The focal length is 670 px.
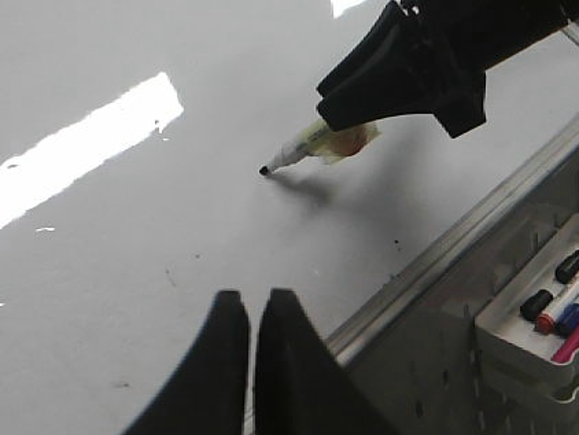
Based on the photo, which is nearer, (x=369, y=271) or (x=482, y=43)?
(x=482, y=43)

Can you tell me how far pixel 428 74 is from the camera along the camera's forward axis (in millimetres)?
373

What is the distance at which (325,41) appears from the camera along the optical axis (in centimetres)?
53.5

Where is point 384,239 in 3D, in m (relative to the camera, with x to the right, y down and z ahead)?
(0.065, 0.015, 0.471)

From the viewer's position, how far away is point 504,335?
0.616 metres

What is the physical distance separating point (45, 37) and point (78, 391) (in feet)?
0.778

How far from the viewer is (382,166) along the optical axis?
0.498 meters

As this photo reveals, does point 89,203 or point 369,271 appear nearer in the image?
point 89,203

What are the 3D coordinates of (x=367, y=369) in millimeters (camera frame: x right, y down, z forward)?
(57, 112, 522)

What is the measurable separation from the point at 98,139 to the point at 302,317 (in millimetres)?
361

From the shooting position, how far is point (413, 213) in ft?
1.604

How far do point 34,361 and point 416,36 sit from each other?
270 mm

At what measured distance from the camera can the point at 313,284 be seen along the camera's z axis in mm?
440

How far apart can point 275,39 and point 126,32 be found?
0.116m

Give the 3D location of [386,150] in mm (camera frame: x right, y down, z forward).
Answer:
(72, -50, 506)

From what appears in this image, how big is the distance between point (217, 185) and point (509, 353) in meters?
0.313

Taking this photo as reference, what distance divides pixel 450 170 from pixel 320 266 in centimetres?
14.0

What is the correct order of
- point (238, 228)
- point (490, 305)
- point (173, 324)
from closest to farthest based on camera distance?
point (173, 324) < point (238, 228) < point (490, 305)

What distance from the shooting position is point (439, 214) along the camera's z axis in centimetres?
49.5

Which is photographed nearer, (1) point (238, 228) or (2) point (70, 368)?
(2) point (70, 368)

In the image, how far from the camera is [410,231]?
0.481 meters

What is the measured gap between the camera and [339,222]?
466 millimetres

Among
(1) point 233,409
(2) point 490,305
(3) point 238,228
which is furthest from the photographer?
(2) point 490,305
